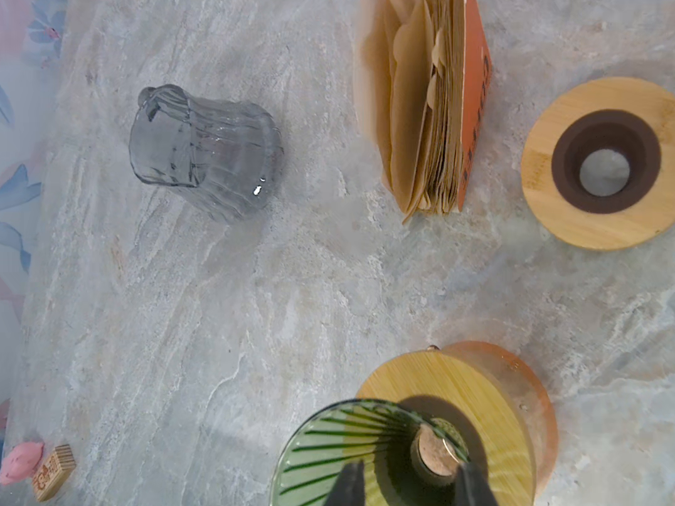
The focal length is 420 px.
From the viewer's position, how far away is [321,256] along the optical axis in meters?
0.382

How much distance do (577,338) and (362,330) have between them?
0.166 metres

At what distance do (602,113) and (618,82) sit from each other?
0.019m

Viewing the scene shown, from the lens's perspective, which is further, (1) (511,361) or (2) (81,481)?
(2) (81,481)

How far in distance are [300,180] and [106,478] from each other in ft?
1.258

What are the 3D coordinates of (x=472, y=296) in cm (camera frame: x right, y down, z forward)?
(9.9, 3.0, 29.8)

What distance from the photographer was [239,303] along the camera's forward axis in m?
0.432

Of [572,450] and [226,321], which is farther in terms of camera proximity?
[226,321]

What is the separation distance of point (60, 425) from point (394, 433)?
0.526 metres

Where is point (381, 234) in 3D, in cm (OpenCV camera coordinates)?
(3.8, -1.5, 34.9)

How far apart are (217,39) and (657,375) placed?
0.509 m

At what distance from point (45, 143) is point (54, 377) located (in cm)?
35.6

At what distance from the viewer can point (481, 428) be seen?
0.190 metres

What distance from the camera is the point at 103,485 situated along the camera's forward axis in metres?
0.522

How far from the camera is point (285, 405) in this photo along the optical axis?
38.7 centimetres

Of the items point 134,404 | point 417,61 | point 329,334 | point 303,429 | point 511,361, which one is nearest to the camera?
point 303,429

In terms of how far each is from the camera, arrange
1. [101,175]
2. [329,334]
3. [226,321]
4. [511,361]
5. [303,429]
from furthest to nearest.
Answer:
[101,175], [226,321], [329,334], [511,361], [303,429]

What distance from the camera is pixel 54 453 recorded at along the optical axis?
0.557 metres

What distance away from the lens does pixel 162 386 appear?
1.587ft

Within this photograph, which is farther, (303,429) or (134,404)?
(134,404)

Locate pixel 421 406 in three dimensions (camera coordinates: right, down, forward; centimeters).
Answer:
(4.3, 7.2, 20.8)

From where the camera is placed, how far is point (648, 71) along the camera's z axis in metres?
0.243

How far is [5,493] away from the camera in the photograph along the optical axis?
2.093ft
